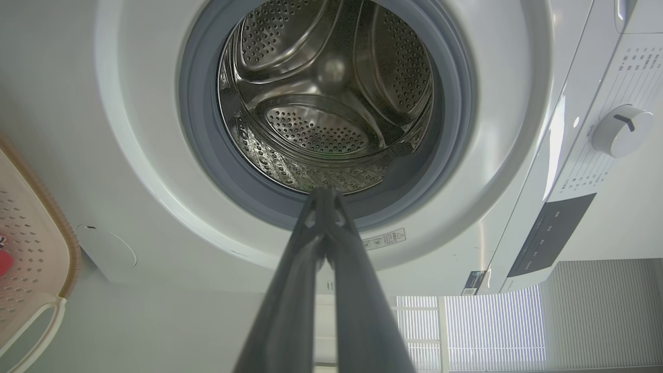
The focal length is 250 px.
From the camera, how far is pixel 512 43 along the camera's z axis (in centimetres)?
24.5

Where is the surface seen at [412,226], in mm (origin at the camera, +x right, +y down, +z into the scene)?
(124, 70, 382)

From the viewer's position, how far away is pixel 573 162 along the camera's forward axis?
0.977 ft

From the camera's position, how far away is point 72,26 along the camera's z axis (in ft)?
0.803

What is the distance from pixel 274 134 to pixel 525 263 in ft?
2.099

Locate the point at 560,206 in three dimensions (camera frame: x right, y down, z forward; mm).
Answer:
(315, 37, 337)

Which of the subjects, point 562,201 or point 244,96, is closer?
point 562,201

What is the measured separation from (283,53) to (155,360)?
0.847m

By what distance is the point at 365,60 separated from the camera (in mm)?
617

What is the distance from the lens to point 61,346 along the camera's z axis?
1.379ft

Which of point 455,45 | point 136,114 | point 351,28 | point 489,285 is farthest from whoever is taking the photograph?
point 351,28

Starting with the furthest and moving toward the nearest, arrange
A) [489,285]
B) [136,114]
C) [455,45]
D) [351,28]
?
[351,28] > [489,285] > [136,114] > [455,45]

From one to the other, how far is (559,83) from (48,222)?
614 mm

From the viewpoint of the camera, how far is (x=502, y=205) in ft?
1.084

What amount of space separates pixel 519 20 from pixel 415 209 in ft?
0.795

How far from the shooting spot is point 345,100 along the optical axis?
0.685 meters

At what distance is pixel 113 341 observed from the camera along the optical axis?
0.523 meters

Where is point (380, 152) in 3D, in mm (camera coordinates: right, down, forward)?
(151, -83, 758)

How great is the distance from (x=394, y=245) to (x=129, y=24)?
439 mm

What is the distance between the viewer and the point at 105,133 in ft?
1.021

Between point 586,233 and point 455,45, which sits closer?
point 455,45

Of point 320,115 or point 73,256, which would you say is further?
point 320,115

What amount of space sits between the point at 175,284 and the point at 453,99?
0.552m
